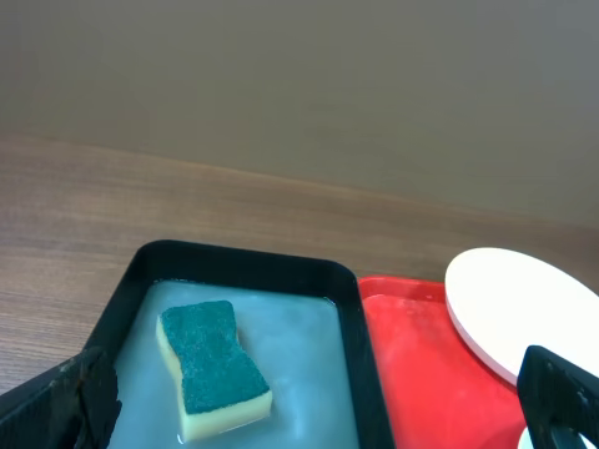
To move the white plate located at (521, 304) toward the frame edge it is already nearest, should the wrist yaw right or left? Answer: Left
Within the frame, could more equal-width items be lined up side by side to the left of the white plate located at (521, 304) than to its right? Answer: Yes
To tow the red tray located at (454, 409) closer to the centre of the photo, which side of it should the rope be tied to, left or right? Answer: Left
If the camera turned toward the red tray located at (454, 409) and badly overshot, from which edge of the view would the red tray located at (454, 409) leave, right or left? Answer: Left
